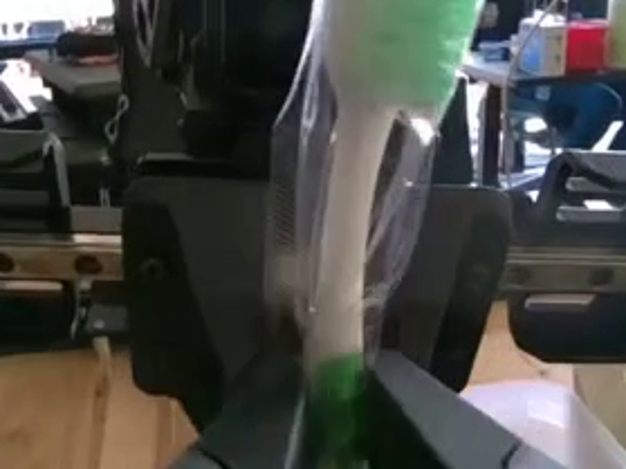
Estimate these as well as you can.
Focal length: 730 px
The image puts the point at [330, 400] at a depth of 10.0 centimeters.
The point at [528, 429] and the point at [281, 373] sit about 30.3 centimeters from each other.
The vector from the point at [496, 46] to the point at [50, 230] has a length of 263.5 centimeters.
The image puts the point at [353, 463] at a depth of 9.9 centimeters.
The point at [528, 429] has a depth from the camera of 36.4 centimeters.
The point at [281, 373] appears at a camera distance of 9.4 centimeters.
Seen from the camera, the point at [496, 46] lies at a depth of 262.0 centimeters.
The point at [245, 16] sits 16.0 centimeters from the camera.
